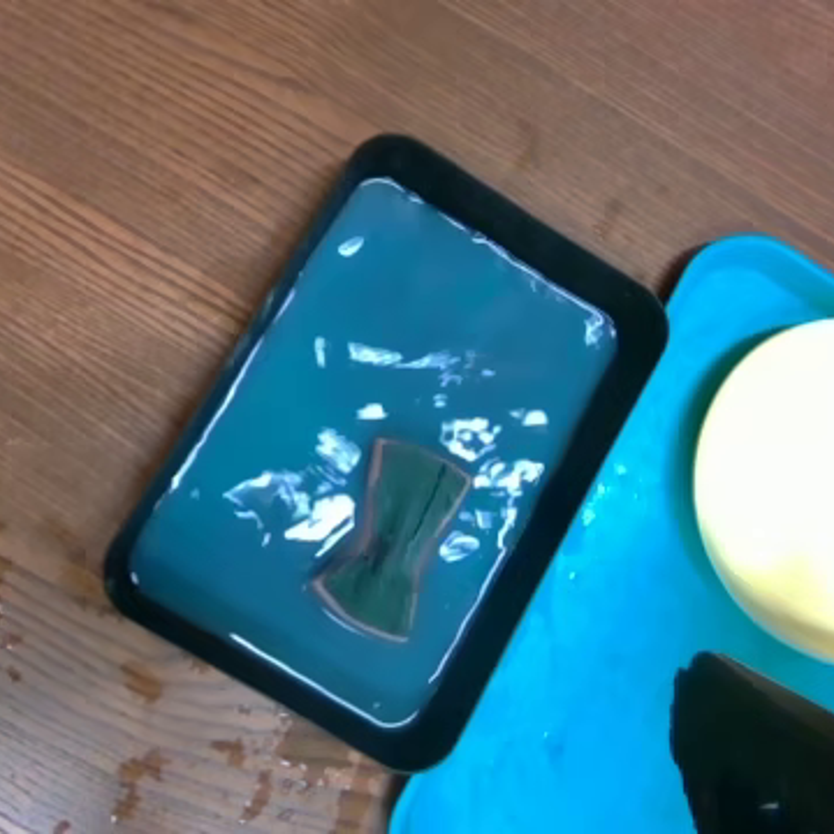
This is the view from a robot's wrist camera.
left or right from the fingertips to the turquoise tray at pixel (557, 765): Right
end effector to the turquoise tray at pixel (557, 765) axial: 20.2 cm
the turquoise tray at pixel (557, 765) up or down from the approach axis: Down
